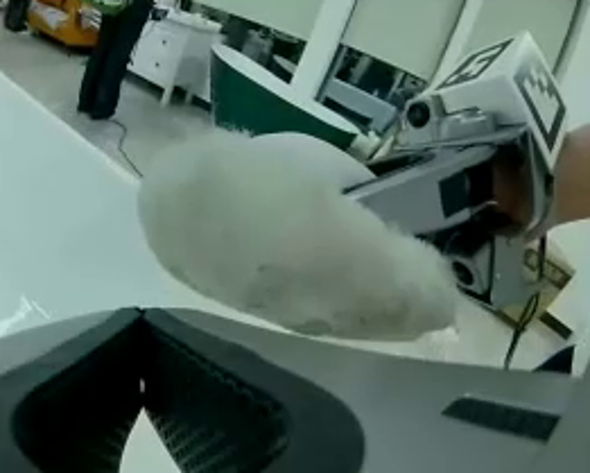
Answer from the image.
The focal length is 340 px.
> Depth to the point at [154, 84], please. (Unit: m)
2.901 metres.
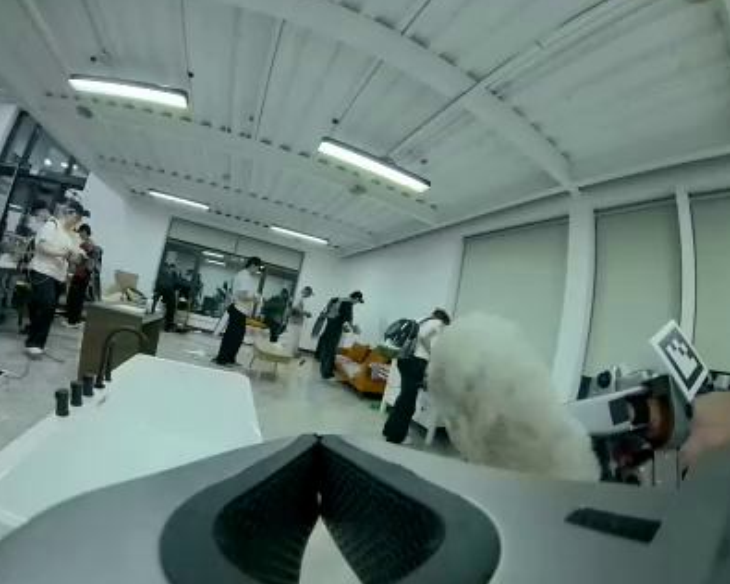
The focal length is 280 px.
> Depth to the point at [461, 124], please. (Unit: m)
2.207 metres.
